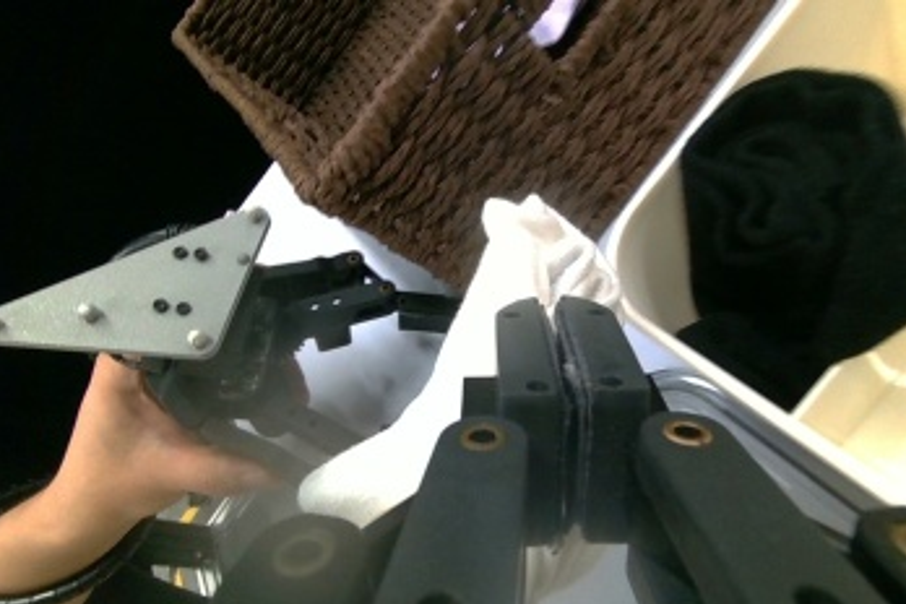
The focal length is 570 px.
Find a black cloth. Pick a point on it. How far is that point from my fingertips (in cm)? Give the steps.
Where the fingertips would meet: at (543, 355), depth ≈ 11.2 cm
Black cloth: at (823, 206), depth ≈ 13.0 cm
Ahead = object depth - fingertip depth = 13.0 - 11.2 = 1.8 cm
Right of the fingertips ≈ 6.6 cm
Down from the fingertips ≈ -3.3 cm
Distance = sqrt(ahead^2 + right^2 + down^2) = sqrt(1.8^2 + 6.6^2 + (-3.3)^2) = 7.6 cm
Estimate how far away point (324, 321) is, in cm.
25.7
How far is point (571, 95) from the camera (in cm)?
21.4
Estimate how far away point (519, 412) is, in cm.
7.4
